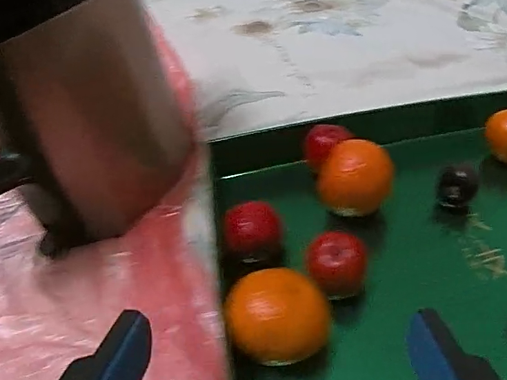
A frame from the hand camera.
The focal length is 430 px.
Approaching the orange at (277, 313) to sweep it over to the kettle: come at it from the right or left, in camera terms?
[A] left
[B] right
[B] right
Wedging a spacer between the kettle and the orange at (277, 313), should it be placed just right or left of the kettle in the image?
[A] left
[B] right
[B] right
